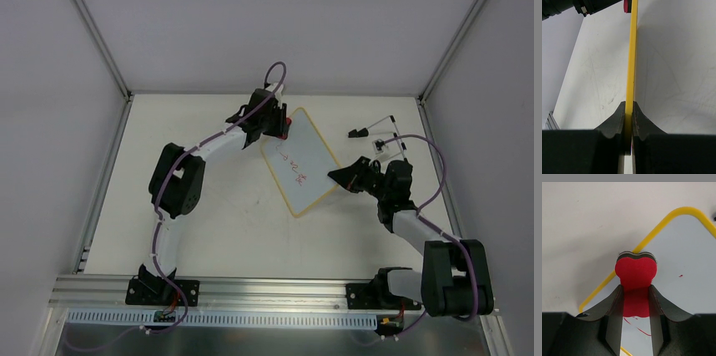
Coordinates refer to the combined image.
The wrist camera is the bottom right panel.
distance camera to the red eraser seen at (x=635, y=270) (m) = 0.13
measured depth of the spot at (x=614, y=230) (m) = 0.25
depth of the spot at (x=551, y=266) (m) = 0.22
distance between the spot at (x=637, y=299) and the spot at (x=653, y=270) (m) = 0.04
point-to-point distance the spot at (x=557, y=231)–the red eraser seen at (x=635, y=270) (m) = 0.17
